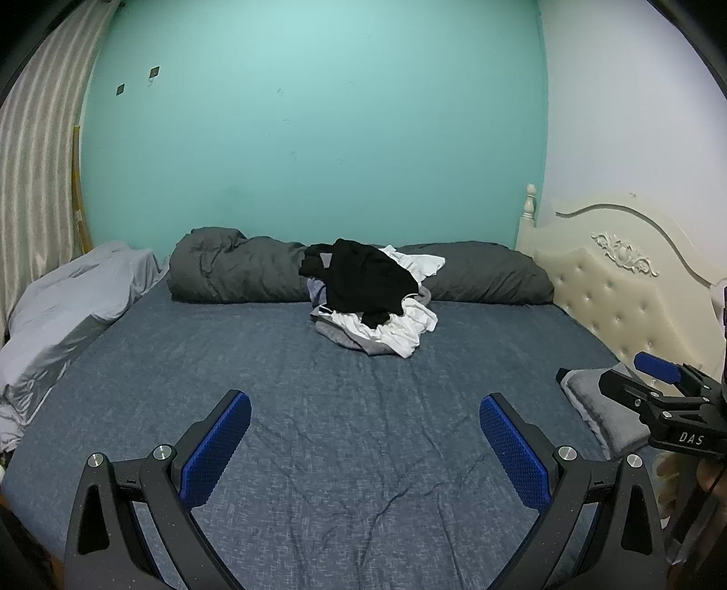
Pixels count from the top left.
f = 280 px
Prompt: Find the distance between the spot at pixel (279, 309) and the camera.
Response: That's 101.5 centimeters.

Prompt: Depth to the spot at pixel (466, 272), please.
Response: It's roughly 114.7 centimeters from the lens.

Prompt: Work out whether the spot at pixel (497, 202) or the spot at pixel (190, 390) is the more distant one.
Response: The spot at pixel (497, 202) is further.

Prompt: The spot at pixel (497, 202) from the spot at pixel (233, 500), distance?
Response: roughly 168.2 centimeters

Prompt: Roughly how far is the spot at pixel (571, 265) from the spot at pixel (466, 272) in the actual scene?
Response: Roughly 54.1 centimeters in a straight line.

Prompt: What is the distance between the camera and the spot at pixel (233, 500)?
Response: Looks like 37.8 centimeters.

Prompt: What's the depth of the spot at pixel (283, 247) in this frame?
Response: Its depth is about 112.9 centimeters.

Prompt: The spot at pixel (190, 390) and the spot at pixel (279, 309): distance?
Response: Looks like 48.4 centimeters.

